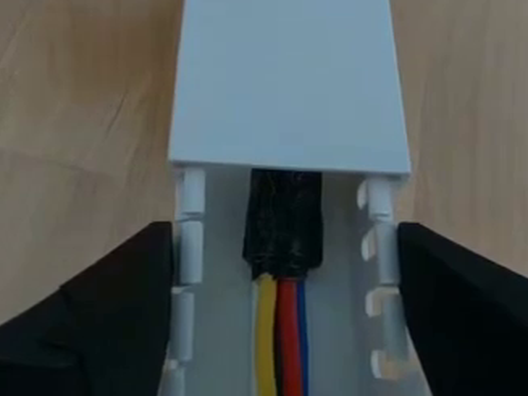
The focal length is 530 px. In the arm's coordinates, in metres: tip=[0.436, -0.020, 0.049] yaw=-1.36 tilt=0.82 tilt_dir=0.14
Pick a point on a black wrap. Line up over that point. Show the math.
Black wrap: at (284, 231)
Going straight down, the gripper lands at: (268, 265)
Offset right in the picture ≈ 0.004 m
Offset up in the picture ≈ 0.007 m
Picture right, in the arm's axes = (cos(yaw), sin(yaw)) = (cos(-1.36), sin(-1.36)) = (0.209, -0.978)
Picture up, in the arm's axes = (-sin(yaw), cos(yaw)) = (0.978, 0.209)
Move = offset right * picture right + offset up * picture up = 0.004 * (0.209, -0.978) + 0.007 * (0.978, 0.209) = (0.008, -0.002) m
Target = tip + move = (0.436, -0.020) + (0.008, -0.002) = (0.444, -0.022) m
Distance to move = sqrt(0.008^2 + (-0.002)^2) = 0.008 m
Lined up to begin with (within 0.02 m)? 0.008 < 0.02, so yes
